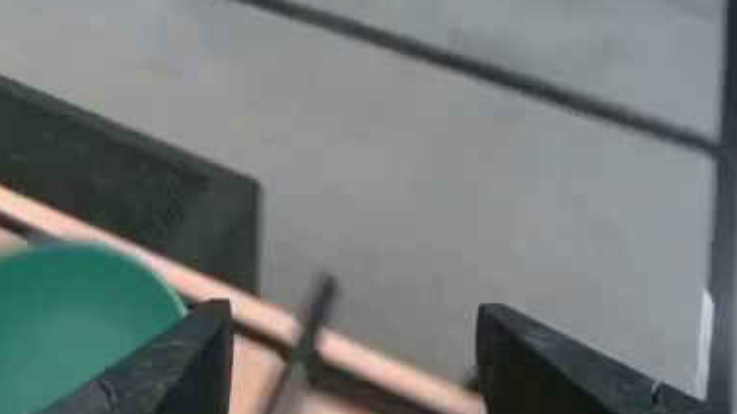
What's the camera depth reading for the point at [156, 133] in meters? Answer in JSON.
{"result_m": 1.49}
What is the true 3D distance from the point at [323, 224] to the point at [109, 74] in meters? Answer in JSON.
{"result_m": 0.69}
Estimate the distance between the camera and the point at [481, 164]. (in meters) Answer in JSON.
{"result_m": 1.62}
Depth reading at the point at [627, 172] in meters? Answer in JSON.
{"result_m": 1.69}
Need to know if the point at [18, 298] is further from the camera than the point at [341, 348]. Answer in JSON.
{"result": false}
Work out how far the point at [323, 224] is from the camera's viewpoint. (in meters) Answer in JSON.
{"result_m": 1.43}
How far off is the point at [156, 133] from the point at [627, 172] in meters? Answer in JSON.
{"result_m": 1.18}
